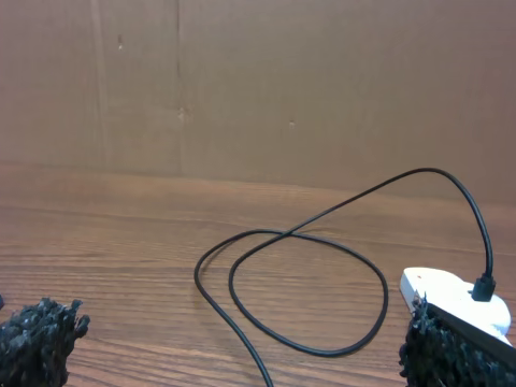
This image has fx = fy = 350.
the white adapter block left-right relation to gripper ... right
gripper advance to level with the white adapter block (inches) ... 6.5
